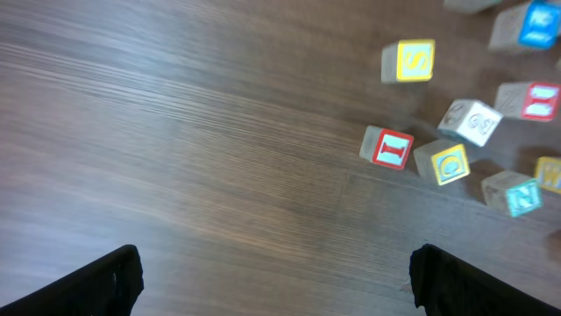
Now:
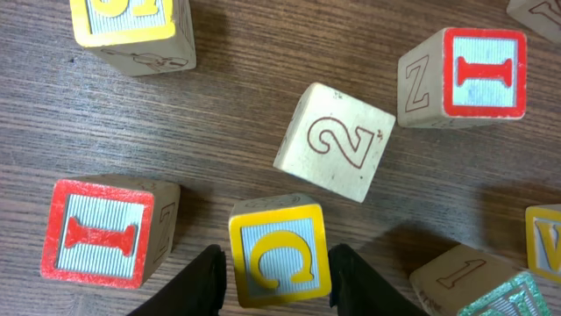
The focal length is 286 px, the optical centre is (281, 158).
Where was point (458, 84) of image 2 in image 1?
[530, 105]
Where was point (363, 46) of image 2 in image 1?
[485, 76]
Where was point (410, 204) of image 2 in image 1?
[489, 150]
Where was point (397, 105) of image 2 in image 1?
[494, 105]
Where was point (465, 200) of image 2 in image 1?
[513, 151]
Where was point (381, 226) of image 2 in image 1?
[474, 159]
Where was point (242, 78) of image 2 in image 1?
[429, 87]
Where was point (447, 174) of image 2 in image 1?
[508, 138]
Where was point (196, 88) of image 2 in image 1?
[409, 90]
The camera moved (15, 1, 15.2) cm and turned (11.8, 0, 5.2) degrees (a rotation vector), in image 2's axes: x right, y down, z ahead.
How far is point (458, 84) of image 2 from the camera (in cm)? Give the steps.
Same point in image 1: (530, 105)
Lens distortion: small
Corrected for the turn = (530, 105) rotated by (-11.8, 0, -5.2) degrees = (521, 143)
Disparity in x = 521 - 458 = 63 px
Pixels from centre = 521 - 281 = 240 px
Depth = (focal length * move right - pixels from centre * move ahead) / disparity = (286 * 15 - 240 * 15.2) / 63 = (4290 - 3648) / 63 = 642 / 63 = 10.2 cm
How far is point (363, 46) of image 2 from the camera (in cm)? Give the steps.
Same point in image 1: (485, 76)
Lens distortion: small
Corrected for the turn = (485, 76) rotated by (-11.8, 0, -5.2) degrees = (471, 120)
Disparity in x = 471 - 363 = 108 px
Pixels from centre = 471 - 281 = 190 px
Depth = (focal length * move right - pixels from centre * move ahead) / disparity = (286 * 15 - 190 * 15.2) / 108 = (4290 - 2888) / 108 = 1402 / 108 = 13.0 cm
